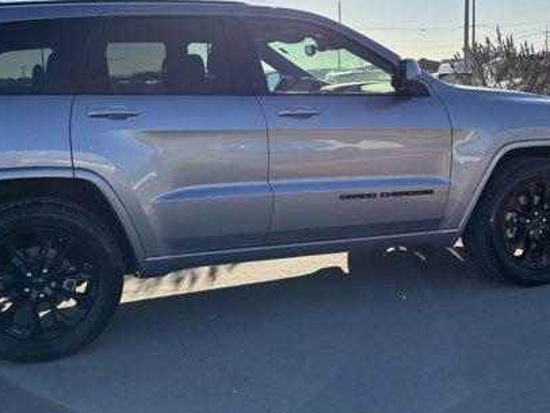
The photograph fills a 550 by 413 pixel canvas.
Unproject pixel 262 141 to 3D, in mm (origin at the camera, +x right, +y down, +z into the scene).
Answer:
(-78, -385, 3514)

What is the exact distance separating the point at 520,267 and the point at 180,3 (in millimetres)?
2944

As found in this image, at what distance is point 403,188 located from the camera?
3.92 meters

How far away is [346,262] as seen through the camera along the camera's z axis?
5.10 m

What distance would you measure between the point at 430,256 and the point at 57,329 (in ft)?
10.3

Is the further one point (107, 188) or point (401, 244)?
point (401, 244)

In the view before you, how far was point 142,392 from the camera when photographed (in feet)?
9.94

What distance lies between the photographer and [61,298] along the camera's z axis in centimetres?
332

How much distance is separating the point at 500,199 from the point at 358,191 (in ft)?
3.60

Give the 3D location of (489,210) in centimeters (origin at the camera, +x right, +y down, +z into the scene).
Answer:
(146, 2, 424)

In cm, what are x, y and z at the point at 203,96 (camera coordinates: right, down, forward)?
(-42, -64, 345)

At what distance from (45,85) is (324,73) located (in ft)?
5.96

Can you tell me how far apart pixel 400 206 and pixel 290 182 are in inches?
31.3

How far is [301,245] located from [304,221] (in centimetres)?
17

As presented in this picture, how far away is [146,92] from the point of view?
11.0ft

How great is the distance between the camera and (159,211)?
3365mm

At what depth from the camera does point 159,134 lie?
3.29 meters

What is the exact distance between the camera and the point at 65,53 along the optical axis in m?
3.27

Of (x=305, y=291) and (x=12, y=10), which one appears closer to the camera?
(x=12, y=10)

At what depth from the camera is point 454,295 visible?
4.29 m
